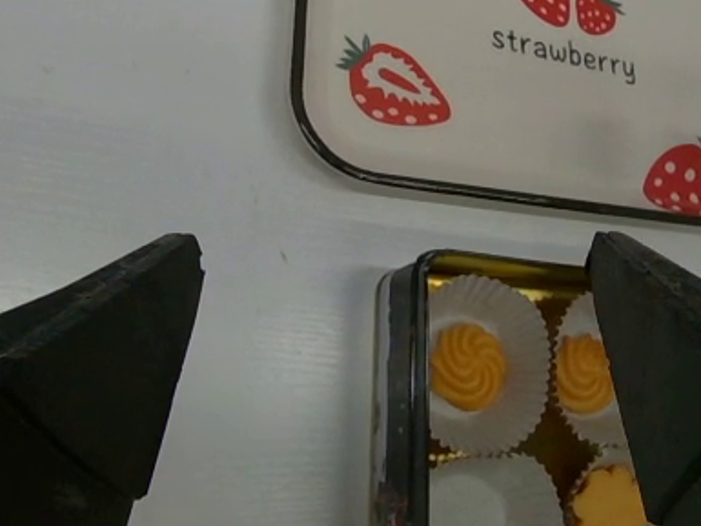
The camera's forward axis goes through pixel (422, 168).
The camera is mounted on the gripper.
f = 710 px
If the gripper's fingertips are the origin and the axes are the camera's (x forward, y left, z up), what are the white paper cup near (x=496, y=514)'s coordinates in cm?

(18.6, -4.1, -14.7)

